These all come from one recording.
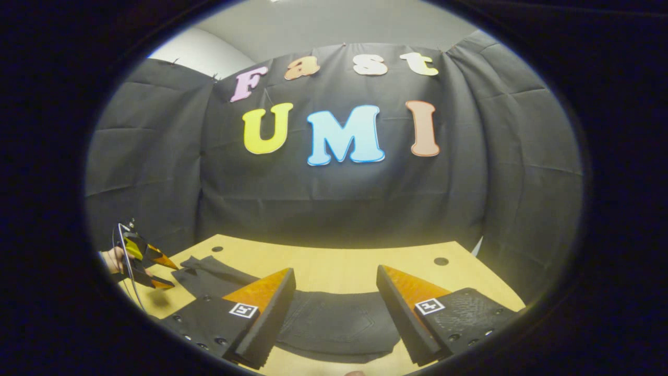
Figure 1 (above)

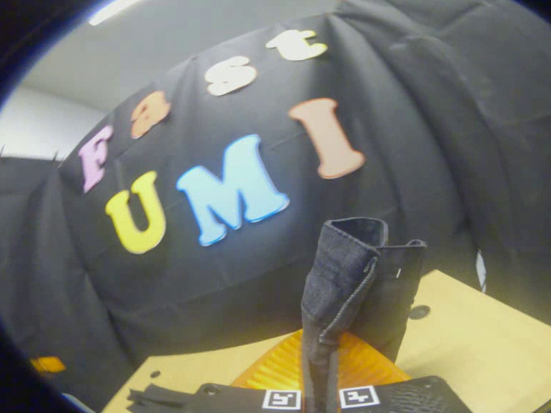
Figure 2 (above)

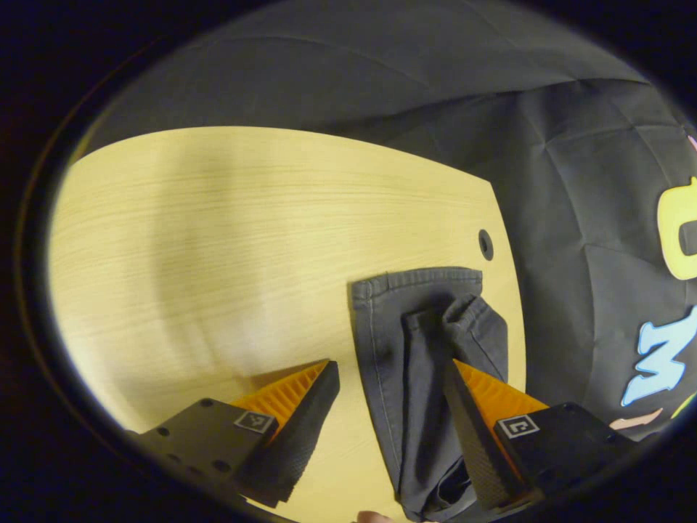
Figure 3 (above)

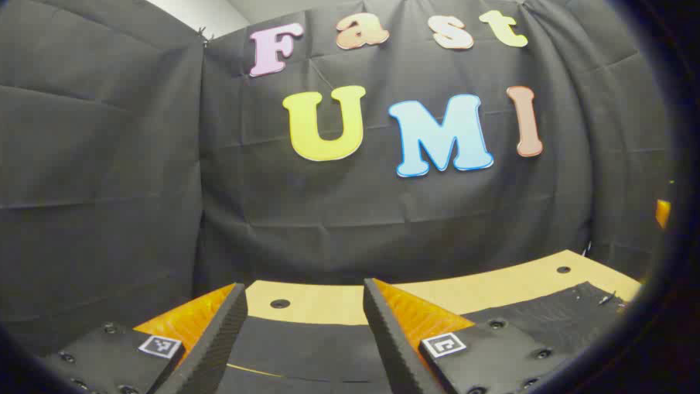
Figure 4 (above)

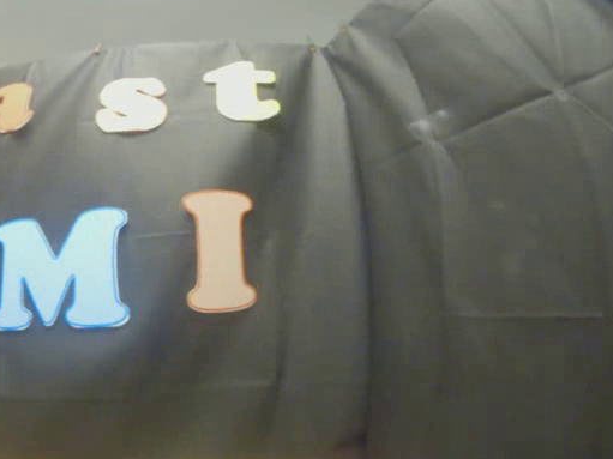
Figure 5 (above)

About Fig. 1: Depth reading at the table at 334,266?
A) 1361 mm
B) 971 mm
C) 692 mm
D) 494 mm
D) 494 mm
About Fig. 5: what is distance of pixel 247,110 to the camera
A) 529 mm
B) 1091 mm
B) 1091 mm
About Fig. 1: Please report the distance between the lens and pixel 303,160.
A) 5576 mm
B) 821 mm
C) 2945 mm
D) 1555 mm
B) 821 mm
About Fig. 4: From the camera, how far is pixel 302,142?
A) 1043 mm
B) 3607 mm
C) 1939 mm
A) 1043 mm
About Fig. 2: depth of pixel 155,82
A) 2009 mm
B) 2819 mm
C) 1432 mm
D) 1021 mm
D) 1021 mm
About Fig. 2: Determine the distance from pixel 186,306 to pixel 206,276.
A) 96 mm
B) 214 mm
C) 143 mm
B) 214 mm
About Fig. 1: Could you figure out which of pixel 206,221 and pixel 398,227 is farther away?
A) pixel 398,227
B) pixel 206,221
B) pixel 206,221
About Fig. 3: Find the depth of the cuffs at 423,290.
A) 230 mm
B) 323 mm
A) 230 mm
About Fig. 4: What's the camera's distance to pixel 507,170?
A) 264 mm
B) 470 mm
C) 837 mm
C) 837 mm
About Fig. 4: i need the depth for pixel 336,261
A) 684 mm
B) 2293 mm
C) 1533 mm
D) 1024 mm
D) 1024 mm
